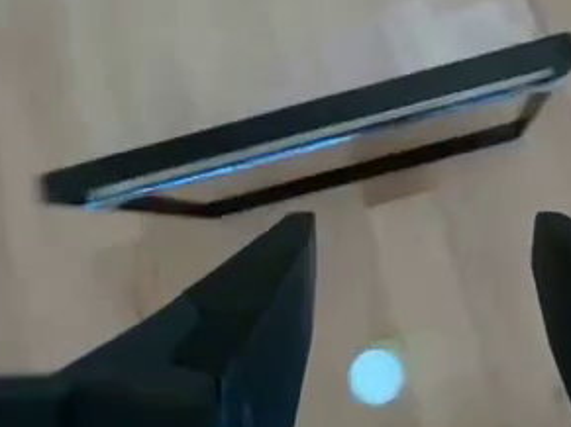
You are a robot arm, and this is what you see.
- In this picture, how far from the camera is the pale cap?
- The photo places the pale cap at a depth of 33 centimeters.
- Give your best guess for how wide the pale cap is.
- The true width of the pale cap is 3 centimeters.
